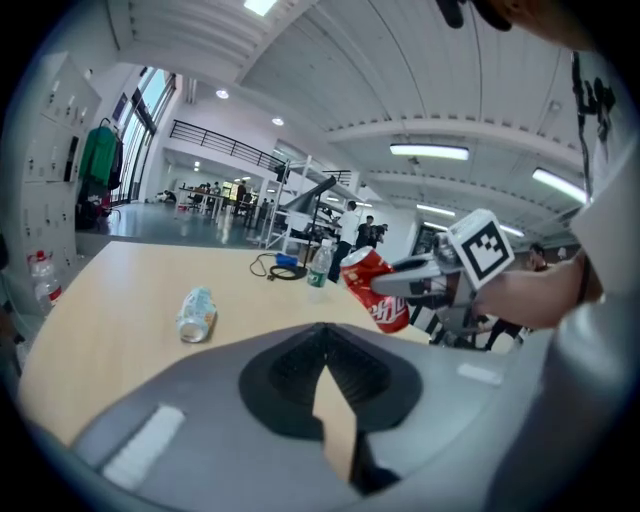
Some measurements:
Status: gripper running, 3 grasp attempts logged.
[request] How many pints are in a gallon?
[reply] Eight pints.
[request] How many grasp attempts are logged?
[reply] There are 3 grasp attempts logged.
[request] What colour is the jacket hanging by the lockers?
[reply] The jacket hanging by the lockers is green.
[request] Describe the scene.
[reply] A light wooden table stands in a large, bright indoor space with lockers on the left and people in the background. A gripper with a black and white marker holds a can on the right, while another can lies on the table. A clear plastic bottle and a dark cable are also on the table.
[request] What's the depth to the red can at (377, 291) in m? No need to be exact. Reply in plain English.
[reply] Looks like 0.2 m.
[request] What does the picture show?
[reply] It shows a fisheye view of a table in a large workspace, with a gripper holding a drink can above it.
